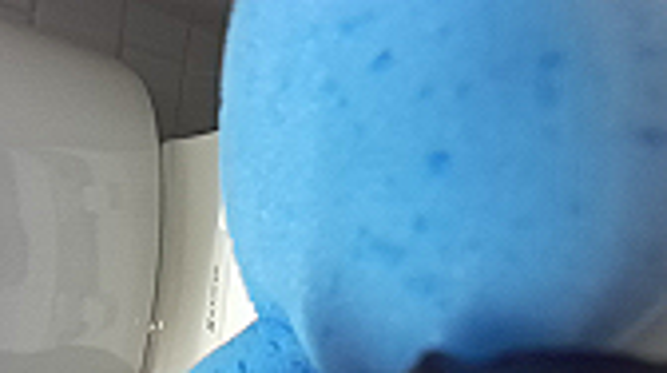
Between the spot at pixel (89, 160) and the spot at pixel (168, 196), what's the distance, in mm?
about 66 mm
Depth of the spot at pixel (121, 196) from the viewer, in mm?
about 274 mm
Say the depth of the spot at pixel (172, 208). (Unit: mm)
about 301 mm
